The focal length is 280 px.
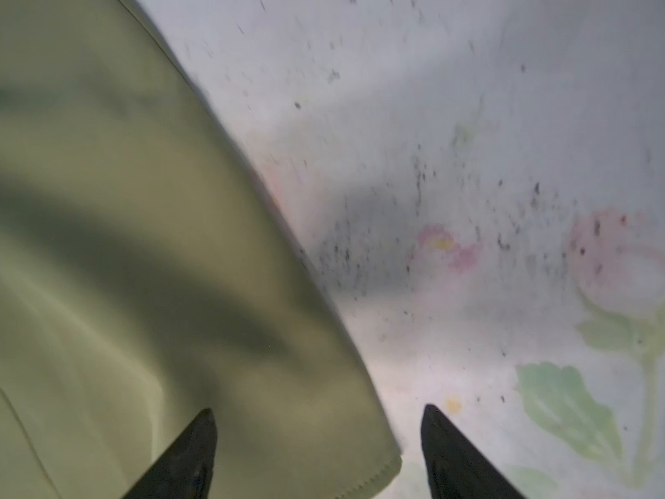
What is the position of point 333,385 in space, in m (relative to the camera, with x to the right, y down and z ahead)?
(0.000, 0.065, 0.141)

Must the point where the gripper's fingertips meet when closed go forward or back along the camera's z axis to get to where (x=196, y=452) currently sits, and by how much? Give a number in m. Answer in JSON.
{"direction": "back", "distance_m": 0.019}

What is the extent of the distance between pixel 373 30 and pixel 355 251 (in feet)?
0.31

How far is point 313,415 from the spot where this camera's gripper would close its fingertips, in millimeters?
57

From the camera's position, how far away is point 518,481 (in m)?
0.13

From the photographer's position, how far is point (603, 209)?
0.408 ft

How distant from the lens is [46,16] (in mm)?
150

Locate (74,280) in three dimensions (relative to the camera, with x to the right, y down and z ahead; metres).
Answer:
(-0.149, 0.017, 0.151)

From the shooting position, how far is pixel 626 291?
0.12m

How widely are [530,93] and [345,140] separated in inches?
3.08

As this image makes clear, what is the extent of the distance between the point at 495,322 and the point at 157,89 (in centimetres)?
19.9

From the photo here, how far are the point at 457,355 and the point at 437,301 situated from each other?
0.082 feet

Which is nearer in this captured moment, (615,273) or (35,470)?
(615,273)

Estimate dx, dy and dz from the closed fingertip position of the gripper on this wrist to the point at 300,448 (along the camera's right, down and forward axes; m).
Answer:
(-0.010, 0.045, 0.052)

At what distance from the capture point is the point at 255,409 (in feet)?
0.48

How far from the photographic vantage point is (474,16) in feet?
0.42

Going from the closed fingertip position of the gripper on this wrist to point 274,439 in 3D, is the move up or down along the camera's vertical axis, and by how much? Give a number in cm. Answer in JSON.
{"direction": "down", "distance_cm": 4.2}

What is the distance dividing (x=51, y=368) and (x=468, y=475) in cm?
22.1

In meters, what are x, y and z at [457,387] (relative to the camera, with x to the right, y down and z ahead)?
(0.058, 0.061, 0.134)

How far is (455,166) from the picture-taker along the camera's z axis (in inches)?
5.14

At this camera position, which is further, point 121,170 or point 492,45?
point 121,170

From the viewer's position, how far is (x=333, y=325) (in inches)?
5.49

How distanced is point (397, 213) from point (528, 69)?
2.97 inches

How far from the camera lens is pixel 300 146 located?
0.14 m
